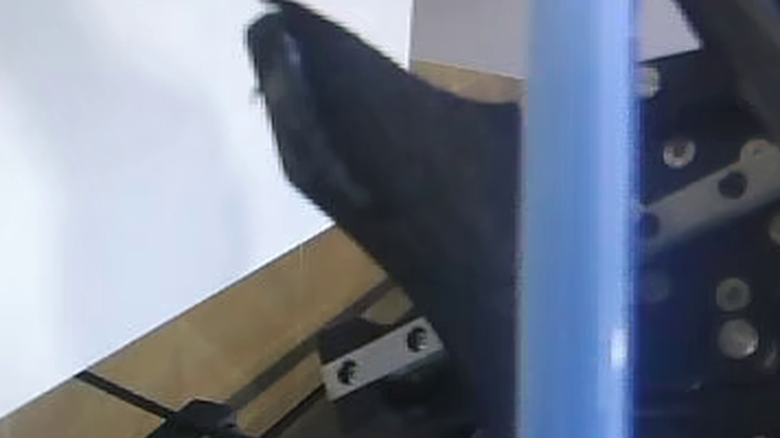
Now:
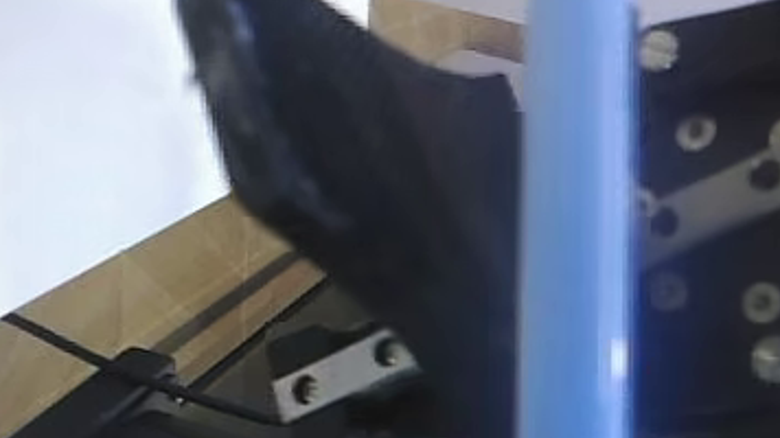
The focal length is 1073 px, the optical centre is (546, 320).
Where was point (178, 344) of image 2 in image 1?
[237, 406]
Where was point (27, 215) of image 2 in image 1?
[100, 278]
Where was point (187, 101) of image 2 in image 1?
[242, 168]
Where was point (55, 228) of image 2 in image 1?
[125, 289]
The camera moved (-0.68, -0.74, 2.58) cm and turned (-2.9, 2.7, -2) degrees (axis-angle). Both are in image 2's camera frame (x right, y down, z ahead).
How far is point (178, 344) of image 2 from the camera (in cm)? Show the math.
Match in image 1: (237, 406)
Lens distortion: small
Without the rotation = (237, 406) rotated by (2.9, -2.7, 2) degrees = (180, 341)
Disparity in y = 341 − 344 = -3 px, too small to triangulate
Estimated depth ≈ 204.0 cm
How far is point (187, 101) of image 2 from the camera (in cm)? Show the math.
Match in image 1: (242, 168)
Lens distortion: small
Without the rotation = (242, 168) rotated by (2.9, -2.7, 2) degrees = (190, 98)
Disparity in x = 190 − 187 = 3 px, too small to triangulate
Estimated depth ≈ 52.0 cm
